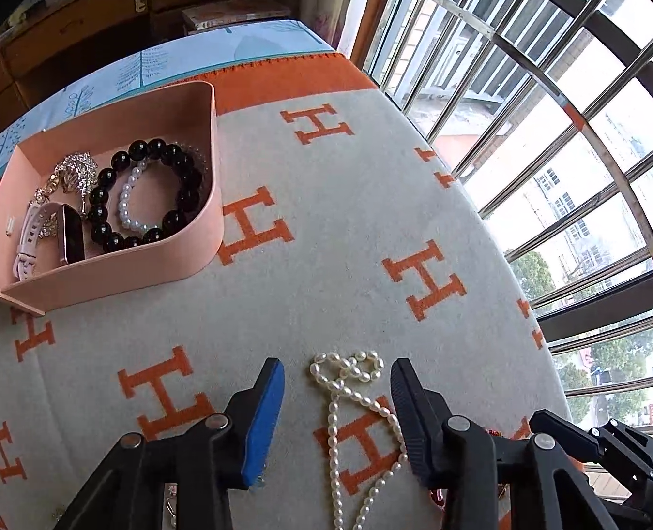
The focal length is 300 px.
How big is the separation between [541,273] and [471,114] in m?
0.508

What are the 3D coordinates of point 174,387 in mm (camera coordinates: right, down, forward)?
(-82, 64, 135)

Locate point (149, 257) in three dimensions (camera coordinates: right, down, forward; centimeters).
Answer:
(-8.4, -0.5, 12.4)

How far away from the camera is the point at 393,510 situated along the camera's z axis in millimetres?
126

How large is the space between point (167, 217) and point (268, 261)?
6.6 cm

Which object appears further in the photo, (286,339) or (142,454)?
(286,339)

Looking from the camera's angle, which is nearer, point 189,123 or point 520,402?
point 520,402

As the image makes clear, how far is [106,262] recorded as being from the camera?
11.2 centimetres

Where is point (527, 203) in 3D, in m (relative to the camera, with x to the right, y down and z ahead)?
(0.470, -0.155, 0.575)

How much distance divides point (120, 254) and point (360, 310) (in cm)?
13.2

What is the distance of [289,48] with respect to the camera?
27.2cm

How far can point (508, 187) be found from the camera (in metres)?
0.507

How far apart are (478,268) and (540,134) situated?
0.524 meters

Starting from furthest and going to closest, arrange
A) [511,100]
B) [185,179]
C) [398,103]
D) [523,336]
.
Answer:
1. [398,103]
2. [511,100]
3. [523,336]
4. [185,179]

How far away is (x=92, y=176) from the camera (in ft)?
0.525

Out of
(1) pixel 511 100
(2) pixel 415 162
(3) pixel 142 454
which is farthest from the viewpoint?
(1) pixel 511 100

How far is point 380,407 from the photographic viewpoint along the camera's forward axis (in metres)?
0.148

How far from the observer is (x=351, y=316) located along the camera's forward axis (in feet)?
0.550

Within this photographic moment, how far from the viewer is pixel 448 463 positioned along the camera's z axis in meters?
0.059

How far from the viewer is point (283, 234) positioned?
18.0 centimetres

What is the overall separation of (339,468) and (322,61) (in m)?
0.356

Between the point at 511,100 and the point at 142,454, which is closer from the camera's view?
the point at 142,454

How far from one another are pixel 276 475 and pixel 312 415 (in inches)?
1.58
